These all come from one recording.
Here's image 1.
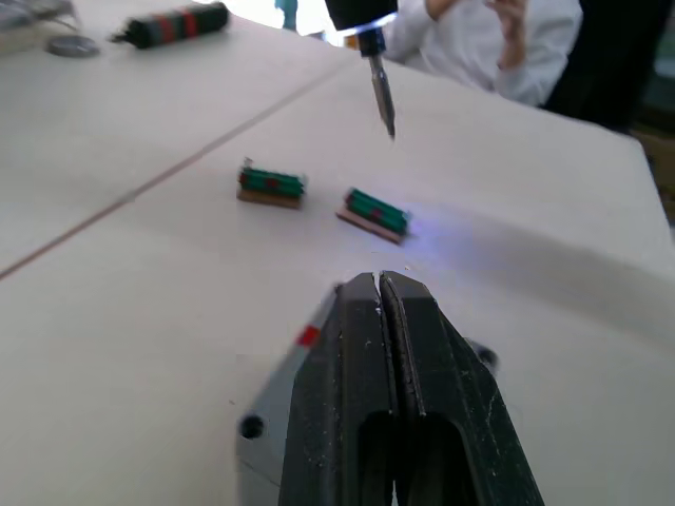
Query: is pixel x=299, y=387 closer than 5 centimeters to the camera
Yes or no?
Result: no
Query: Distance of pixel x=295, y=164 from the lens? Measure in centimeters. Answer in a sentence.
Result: Pixel x=295, y=164 is at a depth of 35.3 centimeters.
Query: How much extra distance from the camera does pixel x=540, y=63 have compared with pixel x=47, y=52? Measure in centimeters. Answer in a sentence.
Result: Measured from the camera, pixel x=540, y=63 sits behind pixel x=47, y=52 by 43.7 centimeters.
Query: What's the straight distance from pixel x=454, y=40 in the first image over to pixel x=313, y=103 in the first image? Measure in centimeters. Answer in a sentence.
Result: The distance of pixel x=454, y=40 in the first image from pixel x=313, y=103 in the first image is about 59.7 centimeters.
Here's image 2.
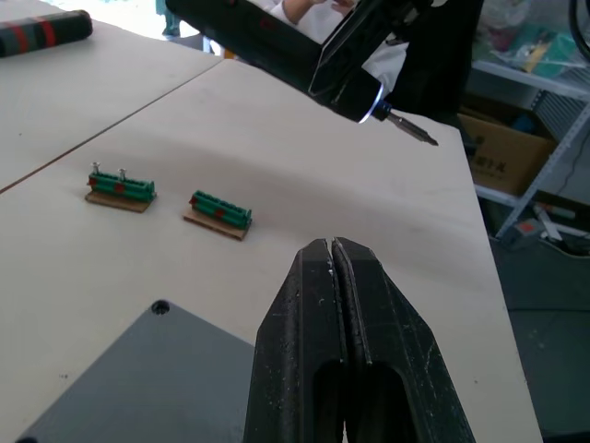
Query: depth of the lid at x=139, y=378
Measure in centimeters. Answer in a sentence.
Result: The lid at x=139, y=378 sits 13.3 centimeters from the camera.
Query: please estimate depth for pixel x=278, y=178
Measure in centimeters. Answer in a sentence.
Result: The range from the camera to pixel x=278, y=178 is 35.5 centimeters.
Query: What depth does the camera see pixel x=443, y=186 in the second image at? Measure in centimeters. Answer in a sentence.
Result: Pixel x=443, y=186 in the second image appears at a camera distance of 42.0 centimeters.
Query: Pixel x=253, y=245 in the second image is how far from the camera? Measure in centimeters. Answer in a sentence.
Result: Pixel x=253, y=245 in the second image lies at roughly 27.8 centimeters from the camera.
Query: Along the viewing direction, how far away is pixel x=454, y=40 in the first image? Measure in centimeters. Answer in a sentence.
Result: The camera sees pixel x=454, y=40 in the first image at a depth of 89.4 centimeters.
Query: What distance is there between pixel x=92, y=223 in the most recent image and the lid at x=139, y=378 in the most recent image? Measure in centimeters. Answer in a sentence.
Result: Taking depth into account, pixel x=92, y=223 in the most recent image and the lid at x=139, y=378 in the most recent image are 16.4 centimeters apart.
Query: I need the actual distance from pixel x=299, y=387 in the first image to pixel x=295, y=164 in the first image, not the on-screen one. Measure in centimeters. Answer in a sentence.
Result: The estimated distance from pixel x=295, y=164 in the first image to pixel x=299, y=387 in the first image is 30.4 centimeters.
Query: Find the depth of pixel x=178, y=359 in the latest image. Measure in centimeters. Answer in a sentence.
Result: The distance between the lens and pixel x=178, y=359 in the latest image is 14.2 centimeters.
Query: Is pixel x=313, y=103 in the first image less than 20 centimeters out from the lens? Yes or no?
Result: no
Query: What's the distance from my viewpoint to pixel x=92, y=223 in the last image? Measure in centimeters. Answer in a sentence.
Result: Pixel x=92, y=223 in the last image lies at roughly 26.0 centimeters from the camera.
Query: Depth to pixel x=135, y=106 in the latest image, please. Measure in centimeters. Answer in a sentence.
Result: The depth of pixel x=135, y=106 in the latest image is 40.7 centimeters.
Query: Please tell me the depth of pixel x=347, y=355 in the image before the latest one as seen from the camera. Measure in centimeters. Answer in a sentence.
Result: The range from the camera to pixel x=347, y=355 in the image before the latest one is 6.6 centimeters.
